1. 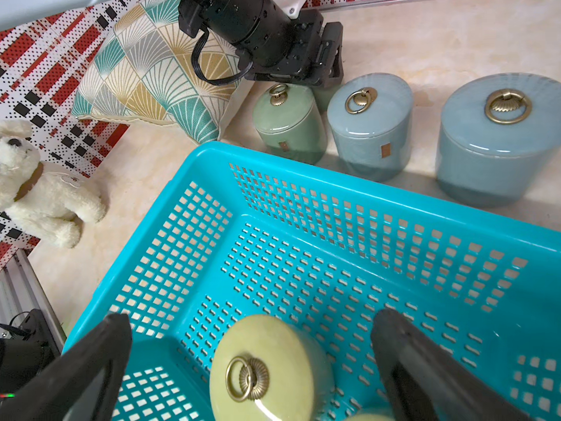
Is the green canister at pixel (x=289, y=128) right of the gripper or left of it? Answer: Right
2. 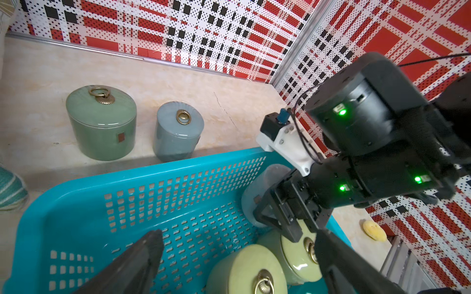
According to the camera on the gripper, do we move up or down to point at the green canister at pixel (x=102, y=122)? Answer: Up
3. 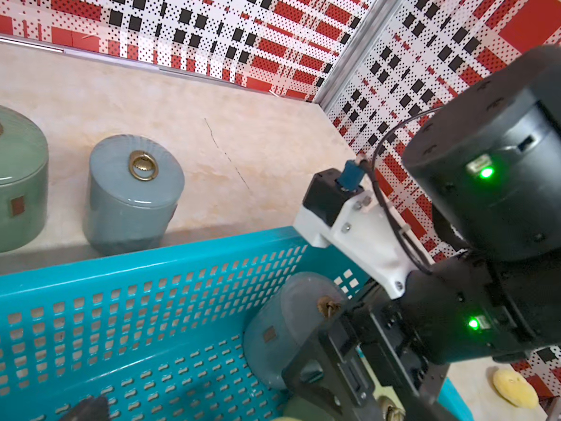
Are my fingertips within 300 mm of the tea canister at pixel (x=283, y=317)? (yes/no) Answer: Yes
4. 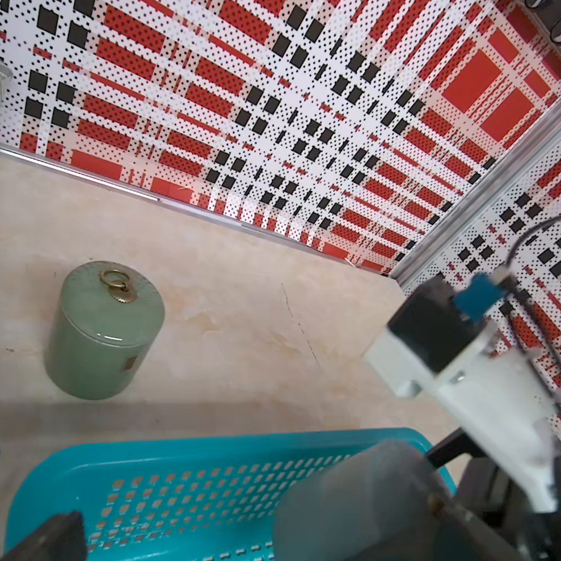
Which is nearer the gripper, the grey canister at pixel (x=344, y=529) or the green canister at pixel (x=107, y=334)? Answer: The grey canister
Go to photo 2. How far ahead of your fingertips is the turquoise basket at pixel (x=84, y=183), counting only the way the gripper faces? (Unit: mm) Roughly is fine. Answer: 62 mm
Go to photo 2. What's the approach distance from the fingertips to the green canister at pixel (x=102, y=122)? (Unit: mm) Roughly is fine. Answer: 151 mm
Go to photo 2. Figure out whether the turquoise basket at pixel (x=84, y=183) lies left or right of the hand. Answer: Left
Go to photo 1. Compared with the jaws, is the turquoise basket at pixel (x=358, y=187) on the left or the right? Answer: Right
